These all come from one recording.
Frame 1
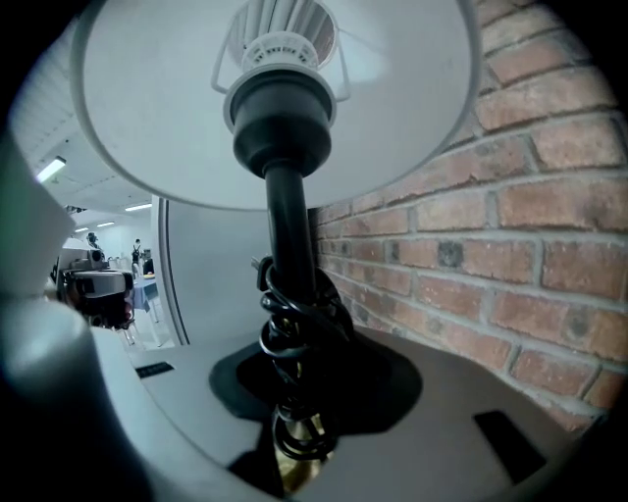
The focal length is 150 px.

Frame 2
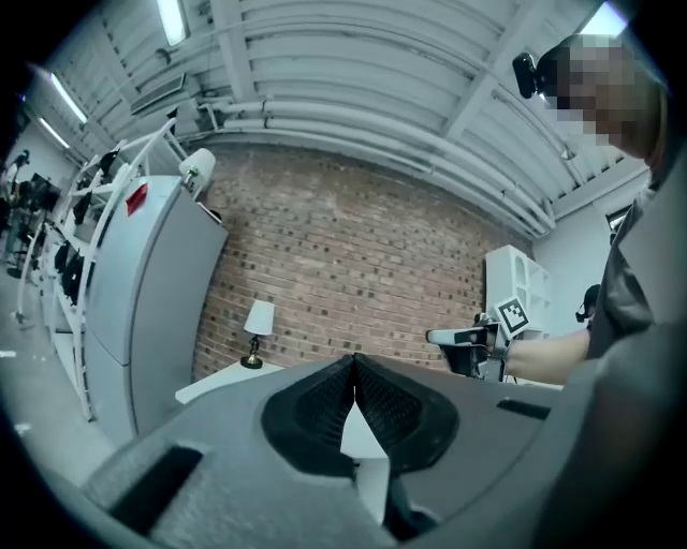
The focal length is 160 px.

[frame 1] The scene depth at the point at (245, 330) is 470mm.
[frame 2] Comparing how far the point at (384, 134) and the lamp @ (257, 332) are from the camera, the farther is the point at (384, 134).
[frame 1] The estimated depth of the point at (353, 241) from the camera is 392mm.
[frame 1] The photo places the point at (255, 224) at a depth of 467mm.
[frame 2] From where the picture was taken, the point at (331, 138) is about 1113mm away.
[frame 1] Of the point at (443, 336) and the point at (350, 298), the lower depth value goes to the point at (443, 336).
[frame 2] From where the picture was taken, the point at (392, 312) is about 1070mm away.
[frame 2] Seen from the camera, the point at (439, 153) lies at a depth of 1083mm.
